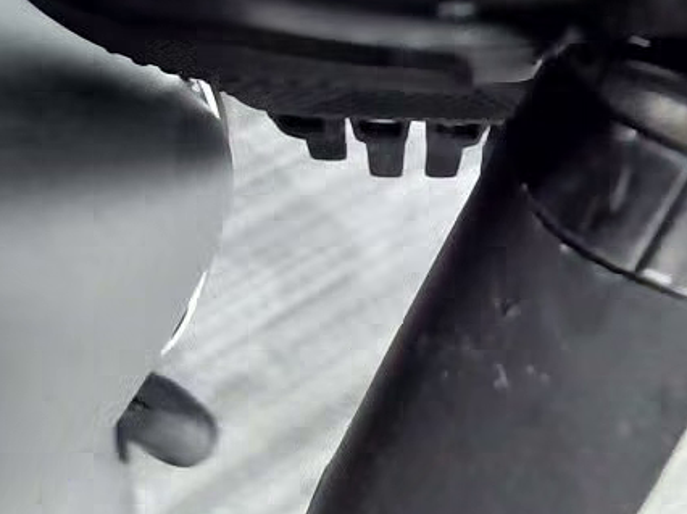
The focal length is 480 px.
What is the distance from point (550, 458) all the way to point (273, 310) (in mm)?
535

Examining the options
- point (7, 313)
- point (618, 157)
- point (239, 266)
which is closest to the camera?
point (618, 157)

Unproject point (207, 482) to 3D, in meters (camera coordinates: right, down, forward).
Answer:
(-0.154, 0.262, 0.599)

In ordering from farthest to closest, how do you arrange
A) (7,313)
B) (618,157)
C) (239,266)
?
1. (239,266)
2. (7,313)
3. (618,157)

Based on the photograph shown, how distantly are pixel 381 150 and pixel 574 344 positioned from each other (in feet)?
0.220

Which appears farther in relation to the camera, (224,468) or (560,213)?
(224,468)

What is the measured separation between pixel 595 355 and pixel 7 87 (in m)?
0.155

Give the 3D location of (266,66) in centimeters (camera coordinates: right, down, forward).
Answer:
(-1.0, -2.4, 6.3)

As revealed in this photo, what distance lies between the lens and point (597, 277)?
0.196 ft

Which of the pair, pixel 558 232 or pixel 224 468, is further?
pixel 224 468

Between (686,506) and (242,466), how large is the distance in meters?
0.685

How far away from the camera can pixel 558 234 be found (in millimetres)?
61

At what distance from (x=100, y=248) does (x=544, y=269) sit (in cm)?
12.5

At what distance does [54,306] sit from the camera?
0.440 ft

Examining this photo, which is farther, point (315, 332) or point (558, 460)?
point (315, 332)

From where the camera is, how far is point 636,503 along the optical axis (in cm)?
6.7

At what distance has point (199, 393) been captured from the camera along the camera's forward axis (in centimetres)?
58.9

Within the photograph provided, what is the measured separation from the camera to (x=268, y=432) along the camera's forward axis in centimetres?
60.1

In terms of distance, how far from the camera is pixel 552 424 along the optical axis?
0.065 metres

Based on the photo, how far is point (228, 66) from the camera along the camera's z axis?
0.213 ft

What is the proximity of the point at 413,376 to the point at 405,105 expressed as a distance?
43mm

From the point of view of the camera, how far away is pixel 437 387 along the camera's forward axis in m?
0.070

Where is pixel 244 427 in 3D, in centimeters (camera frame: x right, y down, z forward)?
(-11.3, 20.1, 59.8)
